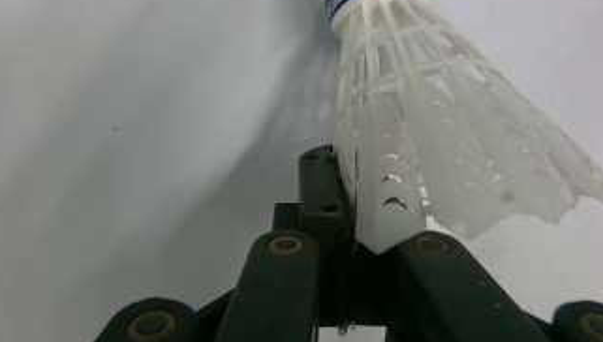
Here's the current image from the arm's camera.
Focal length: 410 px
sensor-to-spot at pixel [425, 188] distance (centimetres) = 7.7
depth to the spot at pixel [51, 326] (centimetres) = 10.7
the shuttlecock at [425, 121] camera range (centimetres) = 7.5
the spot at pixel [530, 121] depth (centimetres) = 7.3
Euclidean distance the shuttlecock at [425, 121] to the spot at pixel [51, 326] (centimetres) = 10.7
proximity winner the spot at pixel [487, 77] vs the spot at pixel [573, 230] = spot at pixel [487, 77]
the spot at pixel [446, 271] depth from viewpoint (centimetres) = 6.8
